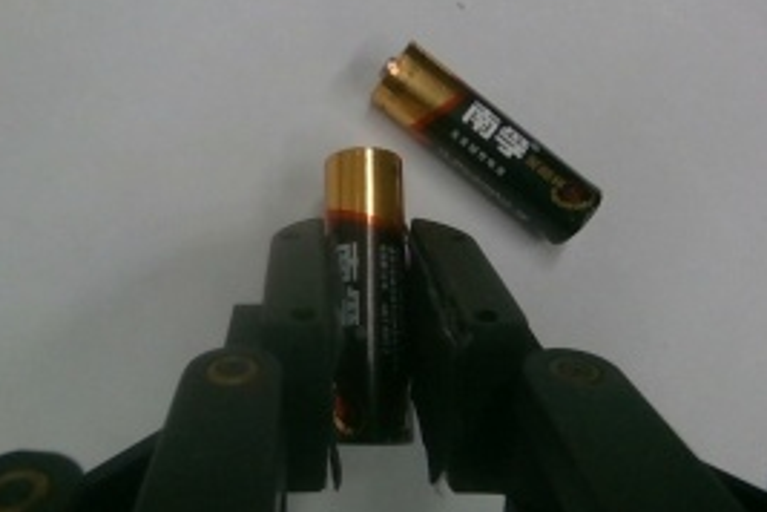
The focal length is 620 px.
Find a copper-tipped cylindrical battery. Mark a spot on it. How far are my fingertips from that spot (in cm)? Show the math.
Where the fingertips would meet: pixel (363, 271), depth: about 11.2 cm
Copper-tipped cylindrical battery: pixel (363, 185), depth: about 9.2 cm
Forward = object depth - fingertip depth = 9.2 - 11.2 = -2.0 cm
Right of the fingertips: about -0.2 cm
Down from the fingertips: about -1.4 cm
Straight-line distance = sqrt(forward^2 + right^2 + down^2) = sqrt((-2.0)^2 + (-0.2)^2 + (-1.4)^2) = 2.4 cm
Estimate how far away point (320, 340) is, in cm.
7.3
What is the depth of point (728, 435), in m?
0.129
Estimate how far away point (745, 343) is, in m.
0.137
